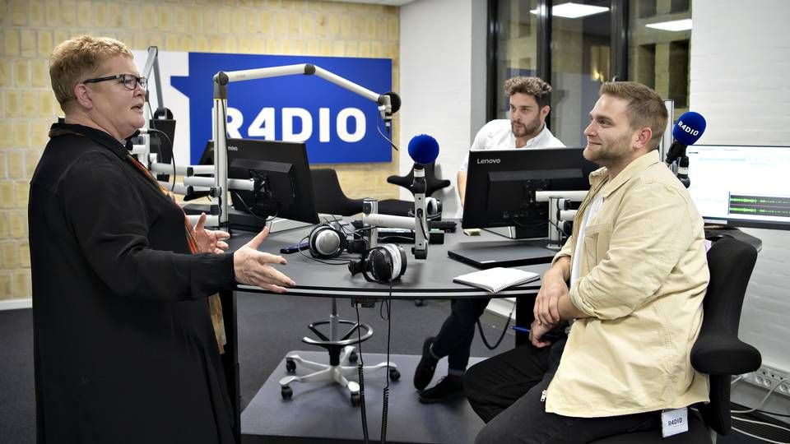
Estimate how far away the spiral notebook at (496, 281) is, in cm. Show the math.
Opposite edges: (453, 280), (539, 274)
Physical size ~ 27.1 cm
Apparent size = sqrt((539 - 453)**2 + (280 - 274)**2) = 86 px
Focal length ~ 720 px
Depth = focal length * physical size / apparent size = 720 * 27.1 / 86 = 226.9 cm
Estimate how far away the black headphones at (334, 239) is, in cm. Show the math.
Opposite edges: (308, 249), (365, 240)
Physical size ~ 21.0 cm
Apparent size = sqrt((365 - 308)**2 + (249 - 240)**2) = 58 px
Depth = focal length * physical size / apparent size = 720 * 21.0 / 58 = 260.7 cm
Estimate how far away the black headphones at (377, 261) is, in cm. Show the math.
Opposite edges: (350, 273), (407, 257)
Physical size ~ 18.1 cm
Apparent size = sqrt((407 - 350)**2 + (273 - 257)**2) = 59 px
Depth = focal length * physical size / apparent size = 720 * 18.1 / 59 = 220.9 cm
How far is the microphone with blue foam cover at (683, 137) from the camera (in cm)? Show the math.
Opposite edges: (704, 117), (666, 161)
Physical size ~ 21.7 cm
Apparent size = sqrt((704 - 666)**2 + (161 - 117)**2) = 58 px
Depth = focal length * physical size / apparent size = 720 * 21.7 / 58 = 269.4 cm
